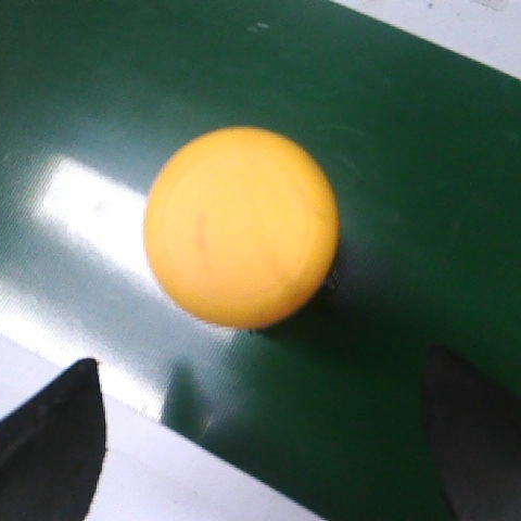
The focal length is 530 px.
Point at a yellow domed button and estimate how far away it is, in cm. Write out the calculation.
Location: (241, 228)
Endpoints: (222, 325), (261, 129)
Size in pixels = √((261 - 222)² + (325 - 129)²) = 200 px
True size ≈ 4.1 cm
Depth = focal length · true size / size in pixels = 530 · 4.1 / 200 = 10.9 cm
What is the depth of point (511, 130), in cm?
17.0
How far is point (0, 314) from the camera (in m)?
0.179
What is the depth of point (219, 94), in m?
0.182
